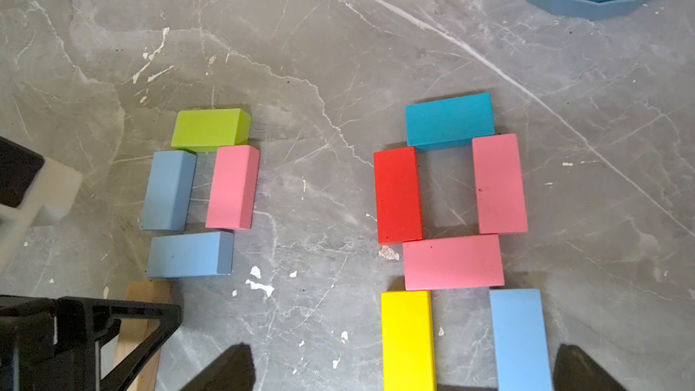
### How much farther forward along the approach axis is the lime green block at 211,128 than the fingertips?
7.3 in

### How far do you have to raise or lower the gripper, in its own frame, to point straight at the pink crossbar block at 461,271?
down 1.8 in

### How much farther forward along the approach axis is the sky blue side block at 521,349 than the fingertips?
2.3 in

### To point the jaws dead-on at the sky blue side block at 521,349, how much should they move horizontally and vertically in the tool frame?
right 2.7 in and down 2.8 in

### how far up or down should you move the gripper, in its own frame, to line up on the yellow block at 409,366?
down 3.4 in

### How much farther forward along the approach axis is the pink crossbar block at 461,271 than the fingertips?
3.5 in

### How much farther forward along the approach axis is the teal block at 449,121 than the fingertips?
5.9 in

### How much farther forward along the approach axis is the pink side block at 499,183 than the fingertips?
4.7 in

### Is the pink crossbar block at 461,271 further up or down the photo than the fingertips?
up

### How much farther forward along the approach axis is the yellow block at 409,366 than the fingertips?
2.4 in

